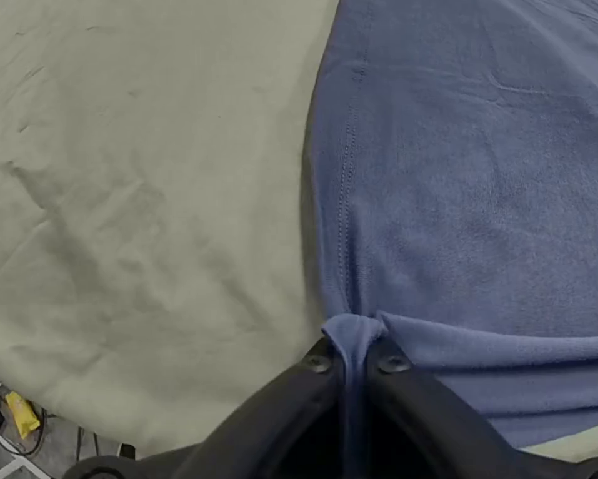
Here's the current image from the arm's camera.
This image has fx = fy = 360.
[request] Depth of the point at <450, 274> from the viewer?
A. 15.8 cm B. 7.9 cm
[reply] A
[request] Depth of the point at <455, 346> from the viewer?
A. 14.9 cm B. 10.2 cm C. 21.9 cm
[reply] A
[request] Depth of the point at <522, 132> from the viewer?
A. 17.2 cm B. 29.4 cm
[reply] A
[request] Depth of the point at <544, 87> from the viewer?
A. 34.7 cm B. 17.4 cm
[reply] B
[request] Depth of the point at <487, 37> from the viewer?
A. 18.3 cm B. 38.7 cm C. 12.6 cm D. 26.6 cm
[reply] A
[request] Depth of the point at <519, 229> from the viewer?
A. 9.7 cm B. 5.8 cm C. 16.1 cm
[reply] C
